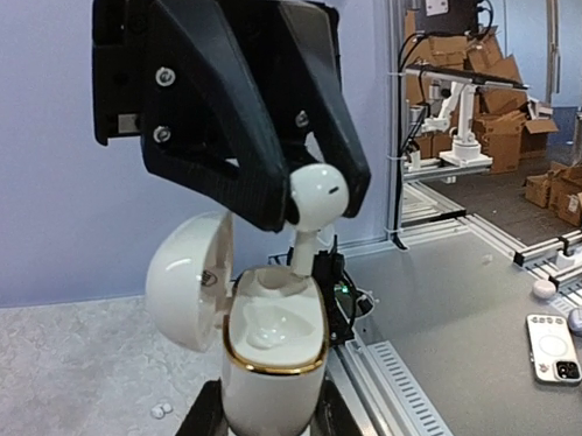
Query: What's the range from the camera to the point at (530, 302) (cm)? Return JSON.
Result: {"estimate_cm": 65.1}
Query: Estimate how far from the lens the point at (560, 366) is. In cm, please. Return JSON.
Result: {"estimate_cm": 48.0}
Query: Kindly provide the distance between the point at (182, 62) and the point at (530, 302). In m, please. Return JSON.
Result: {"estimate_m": 0.760}
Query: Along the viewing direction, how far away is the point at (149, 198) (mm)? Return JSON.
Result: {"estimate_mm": 762}
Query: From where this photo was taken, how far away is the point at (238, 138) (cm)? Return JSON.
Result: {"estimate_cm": 9.0}
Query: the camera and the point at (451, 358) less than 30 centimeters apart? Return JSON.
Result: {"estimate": false}
